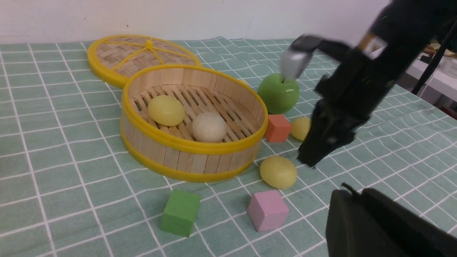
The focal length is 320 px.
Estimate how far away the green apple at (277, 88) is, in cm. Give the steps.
Actual span ≈ 7.8 cm
Edges: (270, 74), (289, 109)
Apparent span = √((289 - 270)² + (109 - 74)²) = 40 px
Distance from the camera = focal length · actual span / apparent span = 320 · 7.8 / 40 = 62.4 cm
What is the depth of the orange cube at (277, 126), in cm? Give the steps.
Actual span ≈ 4.7 cm
Edges: (277, 114), (277, 142)
Apparent span = 142 - 114 = 28 px
Distance from the camera = focal length · actual span / apparent span = 320 · 4.7 / 28 = 53.7 cm
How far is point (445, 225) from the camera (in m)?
0.487
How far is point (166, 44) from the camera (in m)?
0.747
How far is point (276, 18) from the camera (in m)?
0.968
